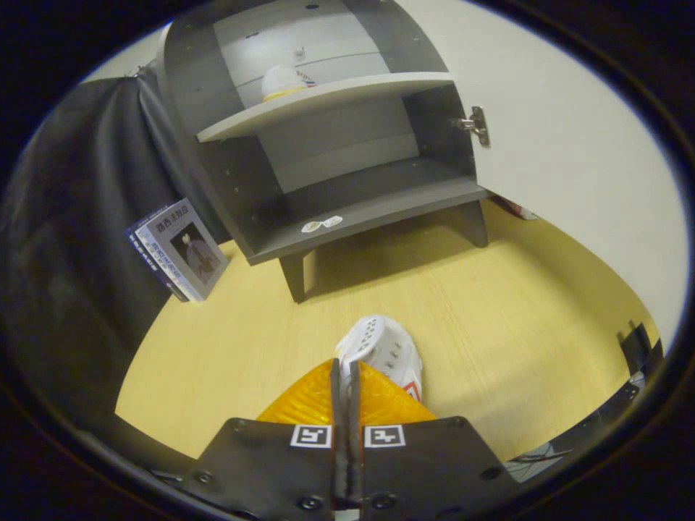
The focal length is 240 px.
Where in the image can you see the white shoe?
(382, 351)

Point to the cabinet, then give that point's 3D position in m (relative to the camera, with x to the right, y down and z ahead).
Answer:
(342, 217), at (-0.006, -0.068, 0.321)

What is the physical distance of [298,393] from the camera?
0.319ft

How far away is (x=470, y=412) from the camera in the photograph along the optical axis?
17.0 centimetres

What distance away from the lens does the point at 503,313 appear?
258 mm

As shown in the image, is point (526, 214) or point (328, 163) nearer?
point (526, 214)

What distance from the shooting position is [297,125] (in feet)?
1.492

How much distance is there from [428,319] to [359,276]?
152 mm

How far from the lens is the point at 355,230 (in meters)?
0.298

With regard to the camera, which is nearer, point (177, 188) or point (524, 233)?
point (524, 233)

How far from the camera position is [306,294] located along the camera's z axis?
1.319 feet

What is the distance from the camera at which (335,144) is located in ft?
1.646

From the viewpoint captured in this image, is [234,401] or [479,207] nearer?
[234,401]

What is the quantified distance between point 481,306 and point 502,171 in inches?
8.00

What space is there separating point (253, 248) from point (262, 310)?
15.9 cm

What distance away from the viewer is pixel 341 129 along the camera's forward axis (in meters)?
0.477

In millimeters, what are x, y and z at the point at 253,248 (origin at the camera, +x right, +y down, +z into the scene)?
(-125, -19, 297)

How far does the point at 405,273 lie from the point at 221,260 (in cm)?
46.8

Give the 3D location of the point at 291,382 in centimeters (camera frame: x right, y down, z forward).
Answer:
(-7.5, 18.4, 26.9)
